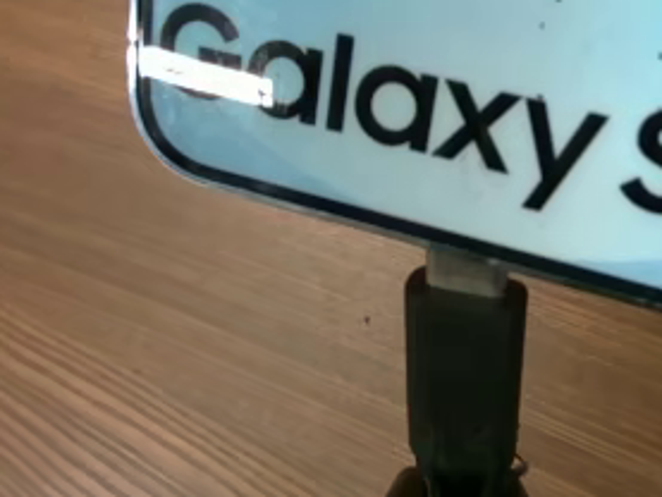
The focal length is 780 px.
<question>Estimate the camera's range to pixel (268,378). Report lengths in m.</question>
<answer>0.358</answer>
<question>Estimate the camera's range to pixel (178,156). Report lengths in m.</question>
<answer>0.079</answer>
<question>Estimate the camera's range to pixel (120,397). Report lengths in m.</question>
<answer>0.396</answer>
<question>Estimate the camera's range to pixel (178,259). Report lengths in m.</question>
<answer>0.393</answer>
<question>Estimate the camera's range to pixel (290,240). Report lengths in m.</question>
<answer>0.364</answer>
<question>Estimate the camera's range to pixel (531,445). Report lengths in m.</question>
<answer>0.296</answer>
